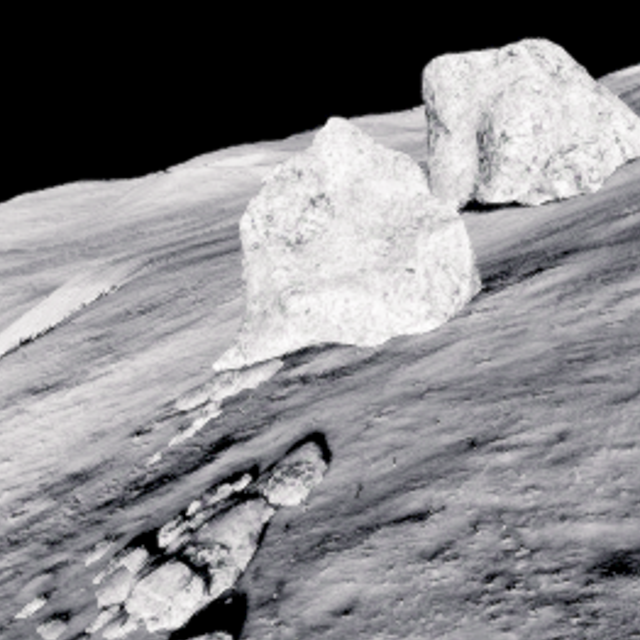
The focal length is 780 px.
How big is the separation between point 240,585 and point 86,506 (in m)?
10.0

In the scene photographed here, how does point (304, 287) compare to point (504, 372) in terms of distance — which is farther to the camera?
point (304, 287)

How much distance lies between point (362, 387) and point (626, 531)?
29.4 feet

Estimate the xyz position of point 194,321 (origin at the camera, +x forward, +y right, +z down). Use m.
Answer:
(37.58, -6.23, 0.13)

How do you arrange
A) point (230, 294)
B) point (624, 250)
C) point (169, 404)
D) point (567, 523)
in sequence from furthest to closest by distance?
point (230, 294) > point (169, 404) > point (624, 250) > point (567, 523)

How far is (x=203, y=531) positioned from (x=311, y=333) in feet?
29.0

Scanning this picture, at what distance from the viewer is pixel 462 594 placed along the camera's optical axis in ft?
30.1

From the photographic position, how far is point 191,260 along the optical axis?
69.0 m

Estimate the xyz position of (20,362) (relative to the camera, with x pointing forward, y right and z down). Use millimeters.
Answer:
(45240, -18331, 2643)

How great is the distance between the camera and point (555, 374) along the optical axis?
1445 centimetres

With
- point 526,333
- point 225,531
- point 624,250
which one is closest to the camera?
point 225,531

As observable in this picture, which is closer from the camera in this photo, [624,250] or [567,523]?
[567,523]

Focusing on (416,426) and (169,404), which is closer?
(416,426)

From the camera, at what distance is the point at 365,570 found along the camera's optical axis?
10.3 meters

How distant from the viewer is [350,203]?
23428mm

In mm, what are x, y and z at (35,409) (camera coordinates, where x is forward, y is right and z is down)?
(34856, -13426, 4241)

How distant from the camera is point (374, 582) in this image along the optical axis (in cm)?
999

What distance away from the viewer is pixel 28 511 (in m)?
22.2

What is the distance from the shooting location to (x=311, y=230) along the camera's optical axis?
905 inches

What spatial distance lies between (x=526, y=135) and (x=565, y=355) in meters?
16.0

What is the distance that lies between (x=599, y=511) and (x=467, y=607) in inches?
82.6

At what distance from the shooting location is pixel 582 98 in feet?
101

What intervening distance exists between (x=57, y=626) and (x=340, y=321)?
34.1 ft
